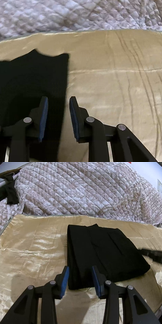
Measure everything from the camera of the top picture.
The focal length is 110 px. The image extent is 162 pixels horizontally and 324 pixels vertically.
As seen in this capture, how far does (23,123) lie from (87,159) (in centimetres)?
10.0

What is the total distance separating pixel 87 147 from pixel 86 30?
324mm

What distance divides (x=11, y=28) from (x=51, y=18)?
0.186 metres

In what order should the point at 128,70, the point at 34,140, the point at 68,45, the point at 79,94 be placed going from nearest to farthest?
the point at 34,140 < the point at 79,94 < the point at 128,70 < the point at 68,45

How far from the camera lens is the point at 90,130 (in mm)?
74

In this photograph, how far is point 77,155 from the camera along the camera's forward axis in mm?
116

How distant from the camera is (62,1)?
0.277m

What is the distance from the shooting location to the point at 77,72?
205 millimetres

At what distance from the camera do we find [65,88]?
6.41 inches

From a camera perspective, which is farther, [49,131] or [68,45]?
[68,45]

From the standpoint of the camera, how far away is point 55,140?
0.125 m

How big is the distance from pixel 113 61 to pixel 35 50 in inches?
7.35

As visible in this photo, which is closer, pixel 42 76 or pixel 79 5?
pixel 42 76

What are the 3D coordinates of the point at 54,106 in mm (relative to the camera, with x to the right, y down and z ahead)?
(-38, 37, 146)

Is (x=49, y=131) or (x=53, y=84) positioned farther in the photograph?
(x=53, y=84)

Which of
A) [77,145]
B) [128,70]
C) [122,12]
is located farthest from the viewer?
[122,12]

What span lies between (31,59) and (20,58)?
1.26 inches

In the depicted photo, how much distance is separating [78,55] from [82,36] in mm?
88

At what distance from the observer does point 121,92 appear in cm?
17.1

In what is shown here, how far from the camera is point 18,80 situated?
166 millimetres

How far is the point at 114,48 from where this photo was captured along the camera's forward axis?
9.54 inches

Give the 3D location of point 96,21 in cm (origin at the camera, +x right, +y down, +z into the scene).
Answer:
(6.5, -21.2, 33.6)

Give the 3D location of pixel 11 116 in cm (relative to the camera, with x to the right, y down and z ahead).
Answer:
(-10.6, 6.0, 13.5)
